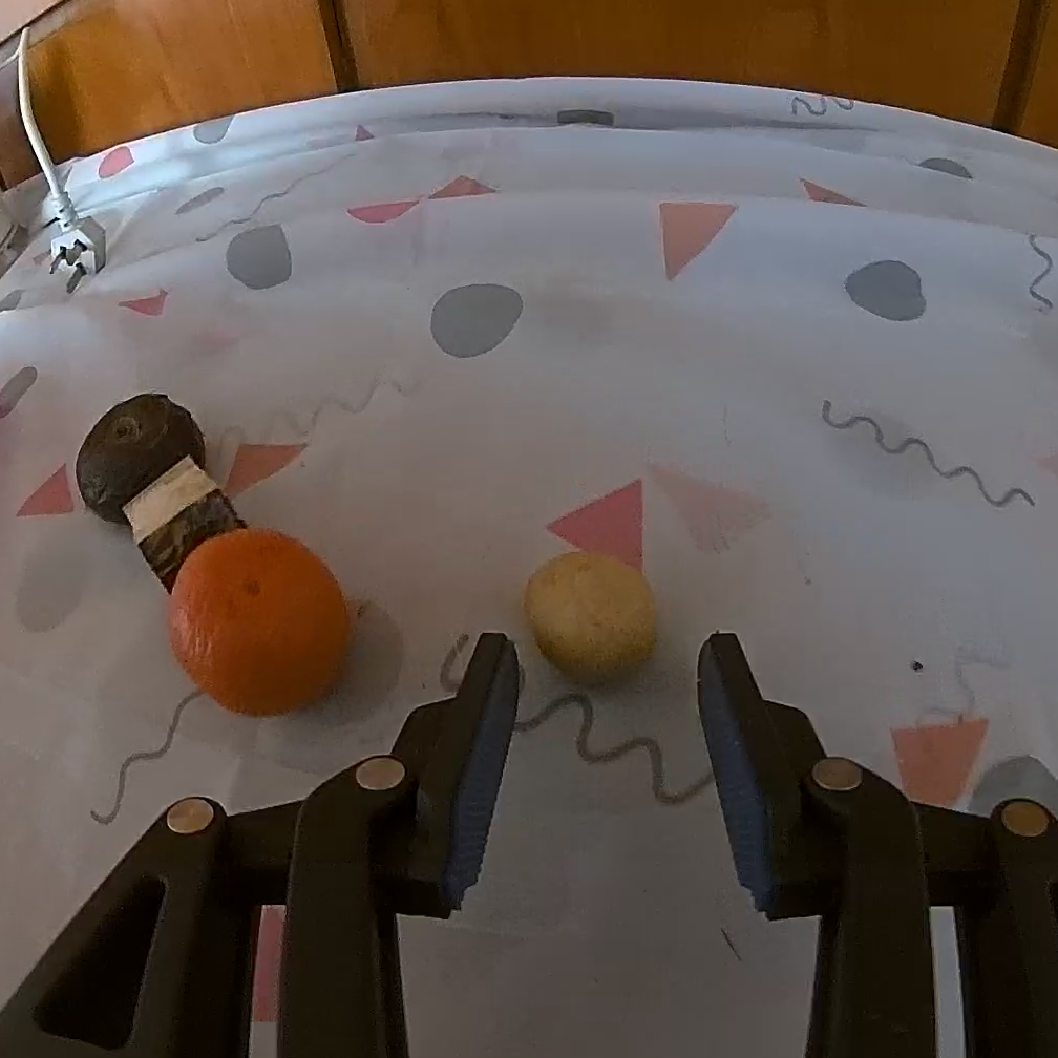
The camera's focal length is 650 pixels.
**Question:** If the camera were centred on the small yellow fruit located at <588, 606> and should pan to centre the dark fruit located at <145, 435>, which pan direction would be an error, right or left?
1. right
2. left
**Answer:** 1.

**Question:** With the photo rotated by two full turns, is the dark fruit located at <145, 435> to the left or right of the small yellow fruit located at <588, 606>?
1. left
2. right
**Answer:** 1.

**Question:** With a gradient filter shading the upper part of the frame, which of the dark fruit located at <145, 435> or the small yellow fruit located at <588, 606> receives heavier shading?
1. the dark fruit
2. the small yellow fruit
**Answer:** 1.

